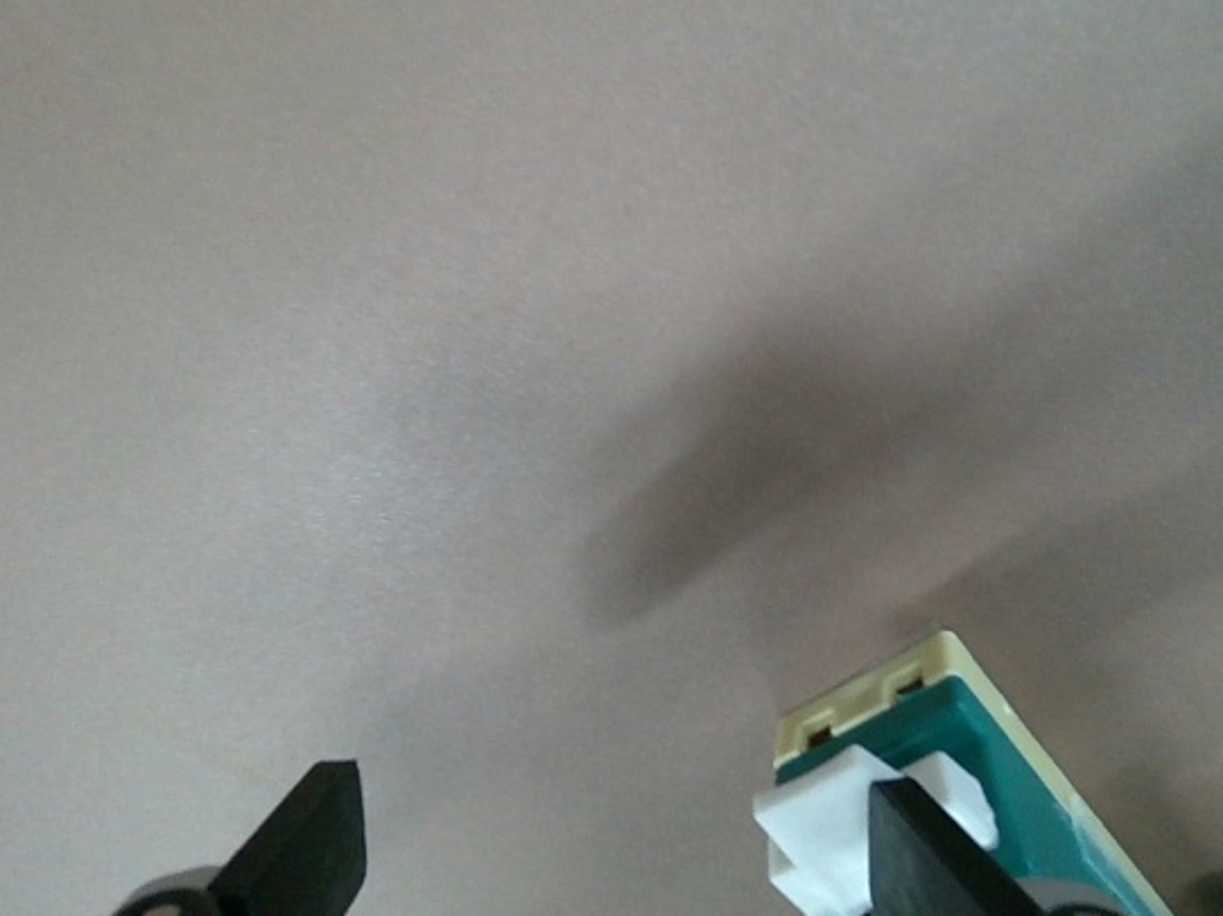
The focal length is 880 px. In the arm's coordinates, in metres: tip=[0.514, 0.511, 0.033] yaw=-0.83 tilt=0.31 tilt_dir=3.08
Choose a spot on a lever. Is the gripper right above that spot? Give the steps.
Lever: pixel (821, 835)
Where the gripper would land: (663, 673)
Offset right in the image ≈ 0.038 m
Offset up in the image ≈ -0.003 m
Image right, in the arm's axes = (cos(yaw), sin(yaw)) = (cos(-0.83), sin(-0.83)) = (0.675, -0.738)
Image up, in the arm's axes = (-sin(yaw), cos(yaw)) = (0.738, 0.675)
Move = offset right × image right + offset up × image up = 0.038 × (0.675, -0.738) + (-0.003) × (0.738, 0.675) = (0.023, -0.030) m
Goal = tip + move = (0.514, 0.511) + (0.023, -0.030) = (0.537, 0.481) m
Distance to move = √(0.023² + (-0.030)²) = 0.038 m
Lined up (within 0.02 m)? 0.038 ≥ 0.02, so no
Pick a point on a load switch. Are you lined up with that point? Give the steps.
Load switch: pixel (1025, 765)
Where the gripper would land: (663, 673)
Offset right in the image ≈ 0.074 m
Offset up in the image ≈ -0.002 m
Image right, in the arm's axes = (cos(yaw), sin(yaw)) = (cos(-0.83), sin(-0.83)) = (0.675, -0.738)
Image up, in the arm's axes = (-sin(yaw), cos(yaw)) = (0.738, 0.675)
Move = offset right × image right + offset up × image up = 0.074 × (0.675, -0.738) + (-0.002) × (0.738, 0.675) = (0.048, -0.056) m
Goal = tip + move = (0.514, 0.511) + (0.048, -0.056) = (0.562, 0.455) m
Distance to move = √(0.048² + (-0.056)²) = 0.074 m
Lined up (within 0.02 m)? 0.074 ≥ 0.02, so no
